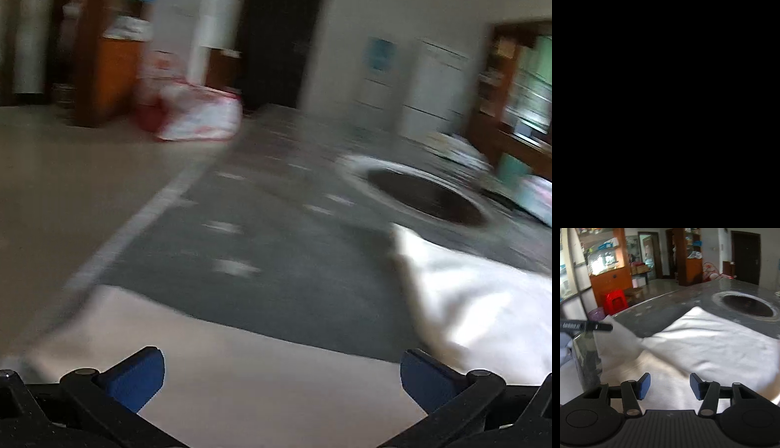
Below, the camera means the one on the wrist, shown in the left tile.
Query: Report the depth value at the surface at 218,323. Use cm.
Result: about 22 cm
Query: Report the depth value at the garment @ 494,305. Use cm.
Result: about 29 cm
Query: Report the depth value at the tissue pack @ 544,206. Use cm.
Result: about 62 cm
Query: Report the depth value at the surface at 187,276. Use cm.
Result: about 25 cm
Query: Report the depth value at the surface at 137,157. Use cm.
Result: about 252 cm
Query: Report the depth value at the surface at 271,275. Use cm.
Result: about 28 cm
